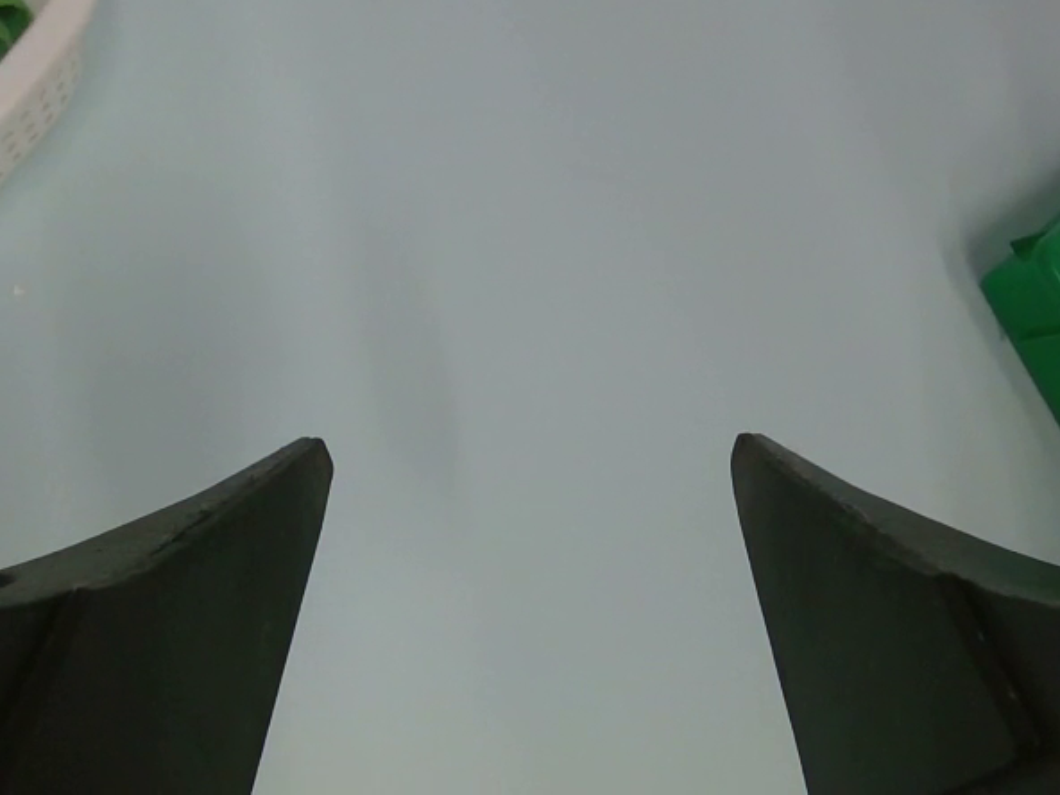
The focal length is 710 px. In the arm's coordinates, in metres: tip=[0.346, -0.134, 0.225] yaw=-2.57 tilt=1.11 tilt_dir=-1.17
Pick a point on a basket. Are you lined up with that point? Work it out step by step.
Basket: pixel (38, 70)
Where the gripper would land if lowered straight down: (397, 479)
Error right in the image ≈ -0.142 m
Error up in the image ≈ 0.143 m
Image right, in the arm's axes = (cos(yaw), sin(yaw)) = (cos(-2.57), sin(-2.57)) = (-0.841, -0.541)
Image up, in the arm's axes = (-sin(yaw), cos(yaw)) = (0.541, -0.841)
Move = error right × image right + error up × image up = -0.142 × (-0.841, -0.541) + 0.143 × (0.541, -0.841) = (0.197, -0.043) m
New position = tip + move = (0.346, -0.134) + (0.197, -0.043) = (0.543, -0.177) m
Length of the move = √(0.197² + (-0.043)²) = 0.202 m
Lined up (within 0.02 m)? 0.202 ≥ 0.02, so no
